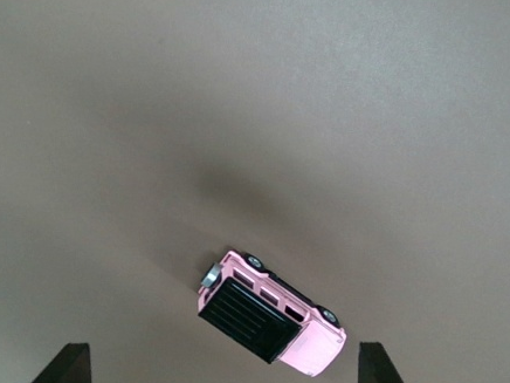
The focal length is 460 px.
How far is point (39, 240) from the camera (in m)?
0.399
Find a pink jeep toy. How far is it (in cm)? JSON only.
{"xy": [246, 300], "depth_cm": 33.9}
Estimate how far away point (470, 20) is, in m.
0.331
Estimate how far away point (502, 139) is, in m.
0.348
